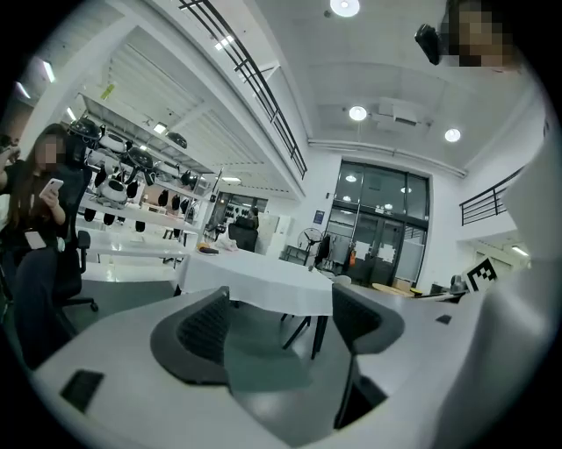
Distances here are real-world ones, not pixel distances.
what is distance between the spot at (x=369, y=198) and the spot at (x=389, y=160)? My estimate is 1.56 meters.
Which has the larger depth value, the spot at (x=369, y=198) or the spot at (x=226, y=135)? The spot at (x=369, y=198) sits farther back.
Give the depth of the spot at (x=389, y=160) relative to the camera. It's roughly 3.52 meters from the lens.
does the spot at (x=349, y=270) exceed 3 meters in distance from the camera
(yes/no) yes
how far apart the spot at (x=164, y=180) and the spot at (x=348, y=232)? Best guess: 4.55 meters.
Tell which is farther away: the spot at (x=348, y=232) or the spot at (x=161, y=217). The spot at (x=348, y=232), I'd say.
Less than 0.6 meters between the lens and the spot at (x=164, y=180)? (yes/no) no
